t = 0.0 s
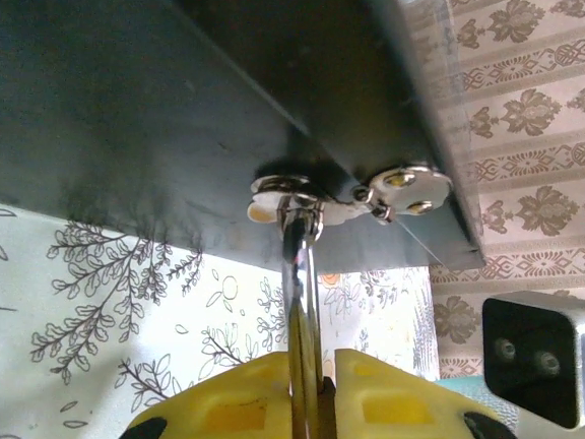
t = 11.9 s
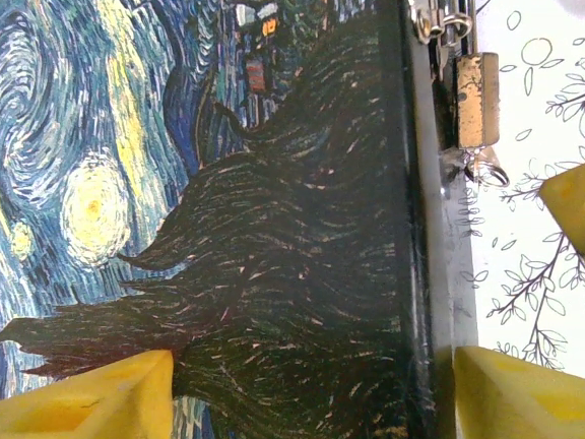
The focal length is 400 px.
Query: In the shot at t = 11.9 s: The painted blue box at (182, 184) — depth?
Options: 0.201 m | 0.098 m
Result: 0.098 m
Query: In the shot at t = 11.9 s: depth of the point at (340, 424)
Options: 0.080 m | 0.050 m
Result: 0.080 m
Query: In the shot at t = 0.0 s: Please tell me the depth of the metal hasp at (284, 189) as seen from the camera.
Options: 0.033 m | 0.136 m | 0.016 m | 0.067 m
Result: 0.067 m
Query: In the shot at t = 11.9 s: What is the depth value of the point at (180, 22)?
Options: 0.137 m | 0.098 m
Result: 0.098 m
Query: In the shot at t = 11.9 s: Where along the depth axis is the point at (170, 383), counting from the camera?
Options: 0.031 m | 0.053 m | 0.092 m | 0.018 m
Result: 0.092 m
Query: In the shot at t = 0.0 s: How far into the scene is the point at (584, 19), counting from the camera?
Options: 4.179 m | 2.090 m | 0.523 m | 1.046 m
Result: 0.523 m
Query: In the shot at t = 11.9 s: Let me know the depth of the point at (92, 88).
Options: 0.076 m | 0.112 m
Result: 0.112 m
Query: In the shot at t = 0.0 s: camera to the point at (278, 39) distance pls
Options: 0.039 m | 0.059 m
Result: 0.039 m
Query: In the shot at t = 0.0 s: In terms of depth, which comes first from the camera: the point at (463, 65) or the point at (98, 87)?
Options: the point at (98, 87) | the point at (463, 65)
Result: the point at (98, 87)
